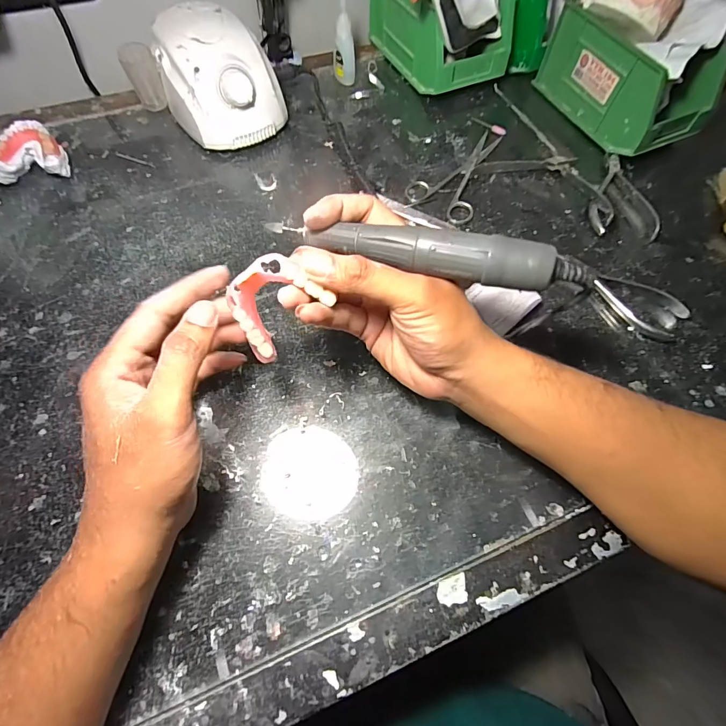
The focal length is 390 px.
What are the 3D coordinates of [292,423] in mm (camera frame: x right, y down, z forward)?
(-53, 46, 296)

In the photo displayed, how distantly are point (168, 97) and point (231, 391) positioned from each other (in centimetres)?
33.8

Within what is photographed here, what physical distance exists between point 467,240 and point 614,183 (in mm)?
324

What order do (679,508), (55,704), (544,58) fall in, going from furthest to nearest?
(544,58), (679,508), (55,704)

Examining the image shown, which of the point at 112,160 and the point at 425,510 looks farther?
the point at 112,160

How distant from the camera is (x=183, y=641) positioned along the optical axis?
0.234 m

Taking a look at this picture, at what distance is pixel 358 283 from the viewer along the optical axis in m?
0.213

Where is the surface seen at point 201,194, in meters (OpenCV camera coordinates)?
(-0.165, -0.171, 0.399)

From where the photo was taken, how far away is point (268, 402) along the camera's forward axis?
0.991 ft

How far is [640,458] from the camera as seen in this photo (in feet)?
0.737

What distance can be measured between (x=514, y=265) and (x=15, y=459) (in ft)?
1.163

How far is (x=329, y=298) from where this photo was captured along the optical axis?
0.227 meters

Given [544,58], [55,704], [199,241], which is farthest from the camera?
[544,58]

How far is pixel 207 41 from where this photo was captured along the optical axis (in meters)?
0.379

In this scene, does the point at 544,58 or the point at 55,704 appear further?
the point at 544,58

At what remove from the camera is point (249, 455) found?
0.284 meters

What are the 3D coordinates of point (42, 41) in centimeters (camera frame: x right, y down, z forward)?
(-33.4, -33.5, 41.0)

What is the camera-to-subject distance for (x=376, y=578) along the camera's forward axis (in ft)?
0.831

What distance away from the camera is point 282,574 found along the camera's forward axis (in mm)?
251

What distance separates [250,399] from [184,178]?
0.264 m

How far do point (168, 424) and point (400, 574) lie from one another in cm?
17.2

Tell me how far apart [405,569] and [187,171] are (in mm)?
427

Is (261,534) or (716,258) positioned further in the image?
(716,258)
